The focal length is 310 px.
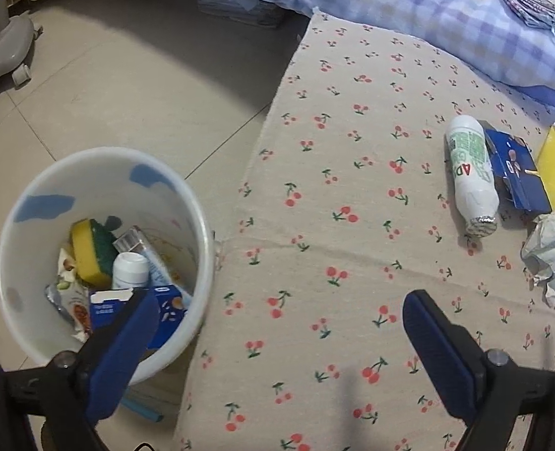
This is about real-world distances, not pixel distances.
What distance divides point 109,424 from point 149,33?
95.7 centimetres

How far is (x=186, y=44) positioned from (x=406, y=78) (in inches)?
26.36

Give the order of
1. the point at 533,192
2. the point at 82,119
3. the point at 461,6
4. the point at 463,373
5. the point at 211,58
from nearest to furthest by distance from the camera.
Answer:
the point at 463,373 < the point at 533,192 < the point at 461,6 < the point at 82,119 < the point at 211,58

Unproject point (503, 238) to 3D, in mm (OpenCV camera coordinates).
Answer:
(198, 14, 220)

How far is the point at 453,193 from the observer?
0.755ft

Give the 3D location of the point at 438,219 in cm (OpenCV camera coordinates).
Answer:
(12.5, -0.3, 21.8)

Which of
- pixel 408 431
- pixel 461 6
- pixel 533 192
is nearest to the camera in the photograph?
pixel 408 431

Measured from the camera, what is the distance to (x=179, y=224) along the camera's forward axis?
0.30 m

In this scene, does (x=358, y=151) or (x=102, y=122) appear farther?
(x=102, y=122)

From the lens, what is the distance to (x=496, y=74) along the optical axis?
0.985 feet

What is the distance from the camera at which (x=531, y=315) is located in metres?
0.19

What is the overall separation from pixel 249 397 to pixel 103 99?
2.376 ft

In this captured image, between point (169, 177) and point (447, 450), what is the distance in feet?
0.94

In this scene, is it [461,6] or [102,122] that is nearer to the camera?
[461,6]

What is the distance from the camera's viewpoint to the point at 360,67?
11.30 inches

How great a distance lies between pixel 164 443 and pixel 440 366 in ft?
1.62

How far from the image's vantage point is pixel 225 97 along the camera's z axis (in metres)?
0.65

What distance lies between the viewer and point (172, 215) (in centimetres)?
28.2

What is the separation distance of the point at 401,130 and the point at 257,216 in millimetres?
149

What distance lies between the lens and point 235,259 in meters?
0.20

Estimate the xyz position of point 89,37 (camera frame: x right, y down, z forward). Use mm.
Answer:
(-595, -580, 707)

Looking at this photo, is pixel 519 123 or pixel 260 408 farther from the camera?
pixel 519 123

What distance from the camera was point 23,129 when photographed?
1.834 feet
